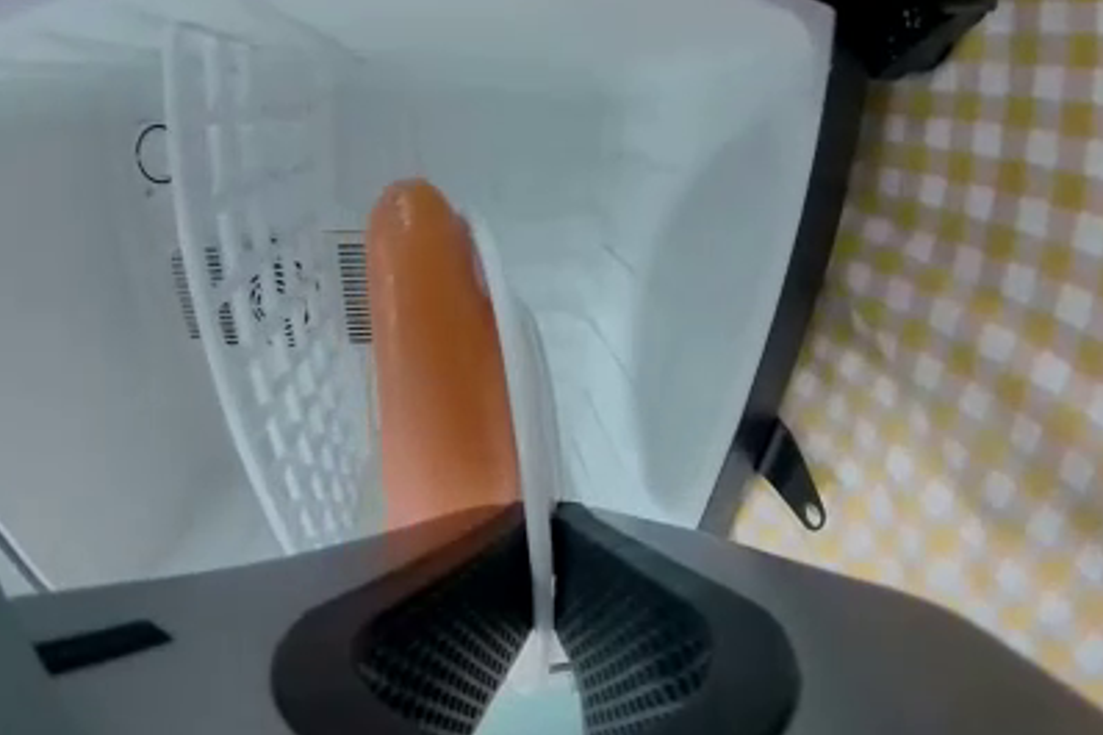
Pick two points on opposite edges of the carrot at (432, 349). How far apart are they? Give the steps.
Physical span ≈ 3.3 cm
Edge pixels: (375, 357), (499, 341)
Span in the image = √((499 - 375)² + (357 - 341)²) = 125 px
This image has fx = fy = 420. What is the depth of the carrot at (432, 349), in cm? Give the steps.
Distance = focal length · physical span / span in the image = 420 · 3.3 / 125 = 11.1 cm
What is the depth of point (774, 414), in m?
0.167
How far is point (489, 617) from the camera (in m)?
0.081
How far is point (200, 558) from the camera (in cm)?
23.3
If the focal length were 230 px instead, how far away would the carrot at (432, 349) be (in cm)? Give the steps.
Distance = focal length · physical span / span in the image = 230 · 3.3 / 125 = 6.1 cm
